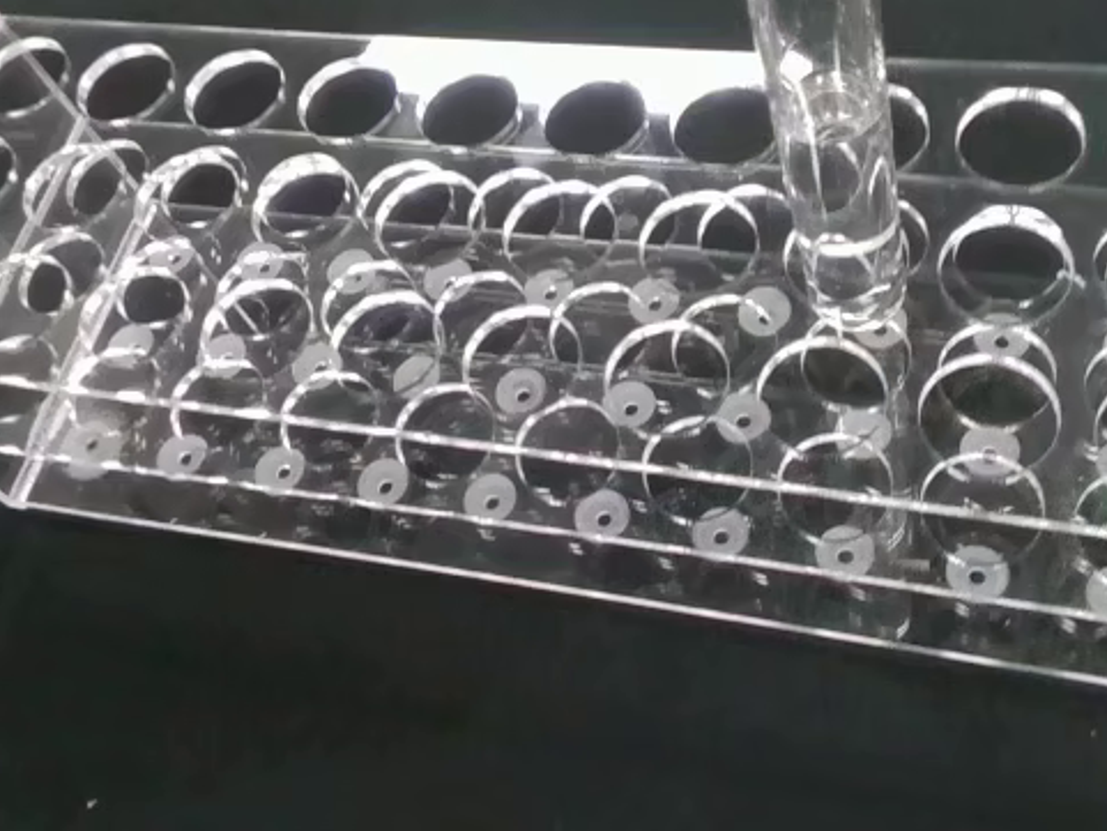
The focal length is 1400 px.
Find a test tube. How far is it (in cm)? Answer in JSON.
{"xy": [813, 10], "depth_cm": 16.6}
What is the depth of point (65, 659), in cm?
28.7
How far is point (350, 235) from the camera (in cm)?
28.0
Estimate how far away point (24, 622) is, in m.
0.29
